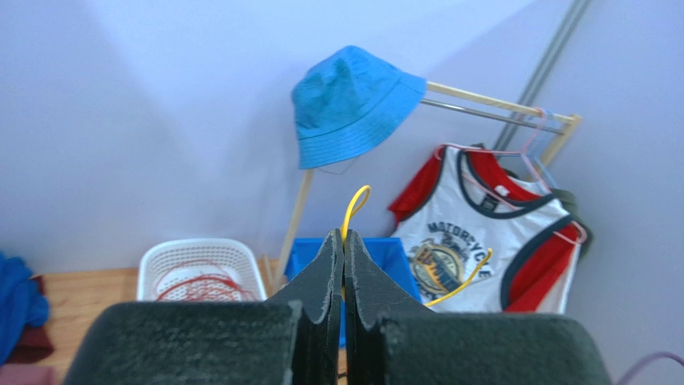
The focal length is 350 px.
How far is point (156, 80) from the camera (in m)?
0.603
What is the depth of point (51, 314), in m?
0.678
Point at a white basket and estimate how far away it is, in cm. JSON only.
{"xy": [226, 252], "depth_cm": 87.1}
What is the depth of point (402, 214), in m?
1.015
